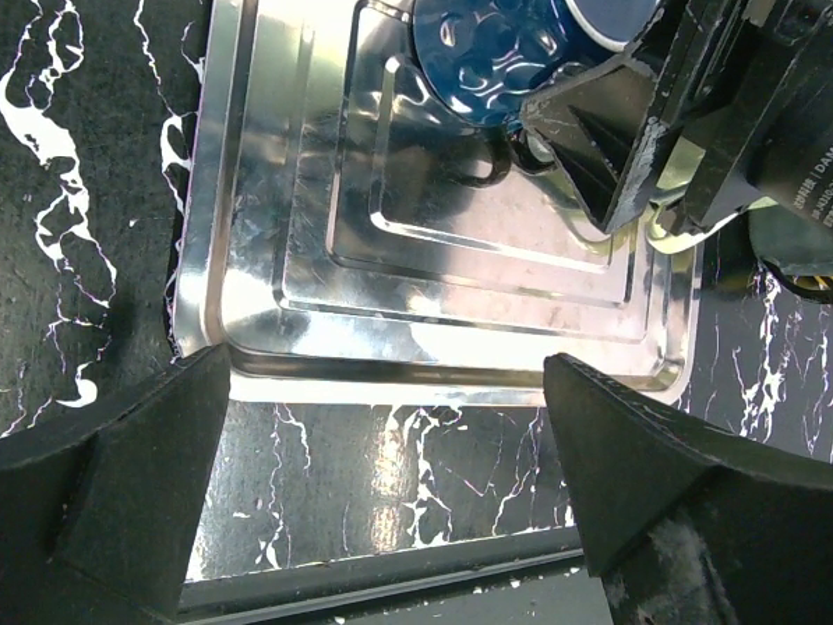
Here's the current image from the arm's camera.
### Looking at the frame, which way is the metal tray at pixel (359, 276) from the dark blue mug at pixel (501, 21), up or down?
down

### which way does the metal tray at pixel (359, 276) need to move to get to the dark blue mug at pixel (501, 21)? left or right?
right

